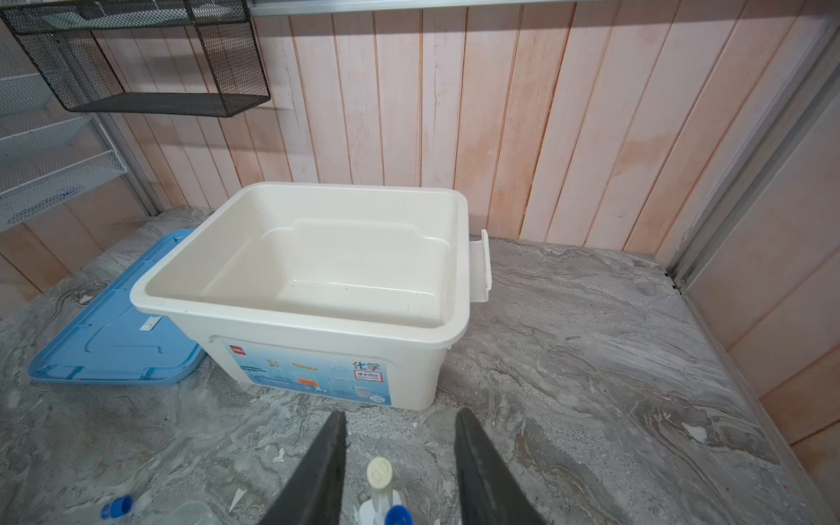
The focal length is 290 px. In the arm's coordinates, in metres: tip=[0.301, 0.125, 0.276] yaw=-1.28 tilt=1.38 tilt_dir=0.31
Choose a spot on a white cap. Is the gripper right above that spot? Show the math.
White cap: at (380, 471)
Going straight down, the gripper lands: below the picture
Error right in the picture ≈ -0.016 m
Error up in the picture ≈ 0.021 m
Picture right, in the arm's axes = (cos(yaw), sin(yaw)) = (cos(-1.28), sin(-1.28)) = (0.287, -0.958)
Picture up, in the arm's axes = (-sin(yaw), cos(yaw)) = (0.958, 0.287)
Move = error right × picture right + error up × picture up = -0.016 × (0.287, -0.958) + 0.021 × (0.958, 0.287) = (0.016, 0.021) m
Goal = tip + move = (0.301, 0.125) + (0.016, 0.021) = (0.317, 0.146) m
Length of the move = √(0.016² + 0.021²) = 0.026 m
Lined up (within 0.02 m)? 0.026 ≥ 0.02, so no
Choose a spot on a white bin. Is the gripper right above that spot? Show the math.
White bin: at (322, 285)
Going straight down, the gripper lands: below the picture
Error right in the picture ≈ -0.147 m
Error up in the picture ≈ 0.336 m
Picture right, in the arm's axes = (cos(yaw), sin(yaw)) = (cos(-1.28), sin(-1.28)) = (0.287, -0.958)
Picture up, in the arm's axes = (-sin(yaw), cos(yaw)) = (0.958, 0.287)
Move = error right × picture right + error up × picture up = -0.147 × (0.287, -0.958) + 0.336 × (0.958, 0.287) = (0.280, 0.237) m
Goal = tip + move = (0.301, 0.125) + (0.280, 0.237) = (0.581, 0.362) m
Length of the move = √(0.280² + 0.237²) = 0.367 m
Lined up (within 0.02 m)? 0.367 ≥ 0.02, so no
